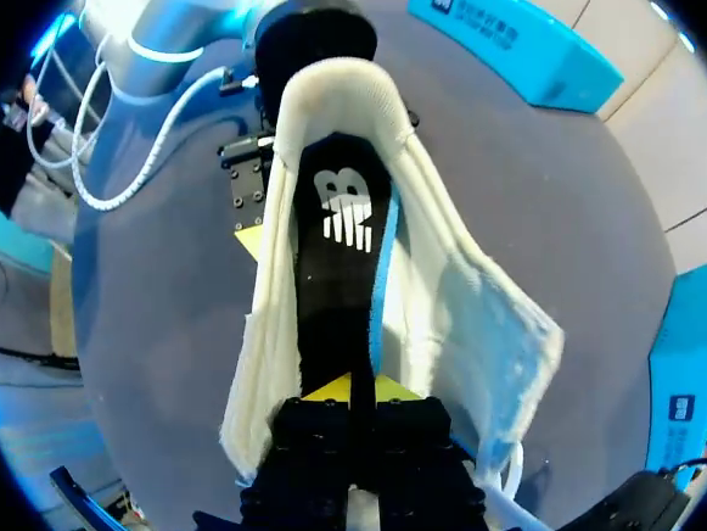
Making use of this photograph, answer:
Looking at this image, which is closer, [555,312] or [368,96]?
[368,96]

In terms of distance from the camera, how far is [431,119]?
0.22 m

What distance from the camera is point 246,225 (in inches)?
5.04

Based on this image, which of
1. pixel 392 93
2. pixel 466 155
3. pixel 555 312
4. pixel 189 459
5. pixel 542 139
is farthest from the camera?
pixel 542 139

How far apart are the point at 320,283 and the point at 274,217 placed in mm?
55

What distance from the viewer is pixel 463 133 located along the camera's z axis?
217mm

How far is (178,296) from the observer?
0.16m

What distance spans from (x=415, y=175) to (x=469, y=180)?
0.14 metres

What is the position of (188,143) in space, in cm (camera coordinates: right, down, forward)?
(-17.3, -13.0, 20.5)

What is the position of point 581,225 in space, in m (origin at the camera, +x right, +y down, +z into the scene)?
(0.249, -0.049, 0.197)

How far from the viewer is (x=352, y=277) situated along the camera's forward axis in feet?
0.45

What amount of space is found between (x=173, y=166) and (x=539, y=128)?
1.422 feet

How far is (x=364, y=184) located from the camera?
13.9 cm

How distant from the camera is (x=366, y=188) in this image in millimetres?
140

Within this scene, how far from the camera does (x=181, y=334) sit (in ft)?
0.51

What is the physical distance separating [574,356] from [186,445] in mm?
339

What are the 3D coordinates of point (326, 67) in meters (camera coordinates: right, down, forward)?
(-0.009, -0.065, 0.066)

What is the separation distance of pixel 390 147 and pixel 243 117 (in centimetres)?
20.2

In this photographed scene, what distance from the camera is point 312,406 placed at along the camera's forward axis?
0.270 ft

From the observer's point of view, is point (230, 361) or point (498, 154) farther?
point (498, 154)

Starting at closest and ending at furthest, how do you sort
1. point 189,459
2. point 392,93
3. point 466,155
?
point 392,93, point 189,459, point 466,155

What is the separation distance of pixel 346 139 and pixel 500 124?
0.765 feet

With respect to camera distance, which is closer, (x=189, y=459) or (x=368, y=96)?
(x=368, y=96)
